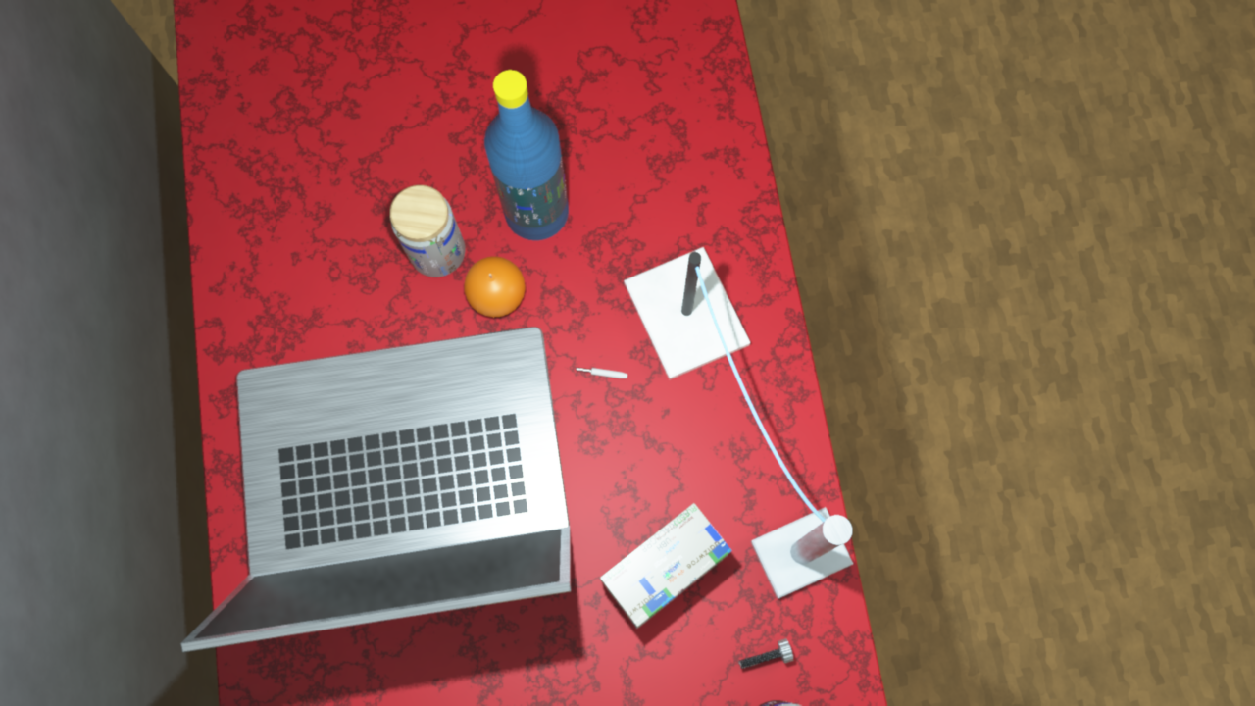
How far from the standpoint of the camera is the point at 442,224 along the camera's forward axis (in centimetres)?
119.7

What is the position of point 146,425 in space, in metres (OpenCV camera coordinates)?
(-0.590, 0.088, 1.390)

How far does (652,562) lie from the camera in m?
1.156

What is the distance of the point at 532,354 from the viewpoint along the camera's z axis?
1274 millimetres

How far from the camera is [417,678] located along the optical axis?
1.194 meters

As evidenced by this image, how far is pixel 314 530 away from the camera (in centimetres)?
122.2

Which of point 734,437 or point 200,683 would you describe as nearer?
point 734,437

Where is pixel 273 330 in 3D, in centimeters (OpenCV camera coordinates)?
(-40.5, -2.5, 129.5)

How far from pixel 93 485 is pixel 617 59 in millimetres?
771

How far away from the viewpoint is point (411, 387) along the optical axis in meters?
1.264

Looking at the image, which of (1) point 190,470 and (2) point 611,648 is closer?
(2) point 611,648

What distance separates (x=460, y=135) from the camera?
135.8 cm

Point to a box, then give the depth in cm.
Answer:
(665,565), 115.5 cm

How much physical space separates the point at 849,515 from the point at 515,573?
116.1cm

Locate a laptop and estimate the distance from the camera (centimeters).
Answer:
(396,486), 123.4 centimeters

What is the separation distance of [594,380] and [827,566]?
1.066ft

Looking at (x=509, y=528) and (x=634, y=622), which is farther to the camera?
(x=509, y=528)

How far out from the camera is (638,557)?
1.157 m

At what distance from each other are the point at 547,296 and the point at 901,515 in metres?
1.064
